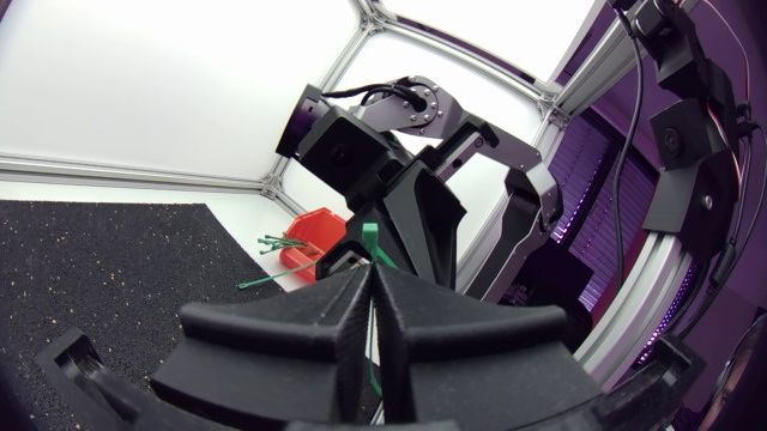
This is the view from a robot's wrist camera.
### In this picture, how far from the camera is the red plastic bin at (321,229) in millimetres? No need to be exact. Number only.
778

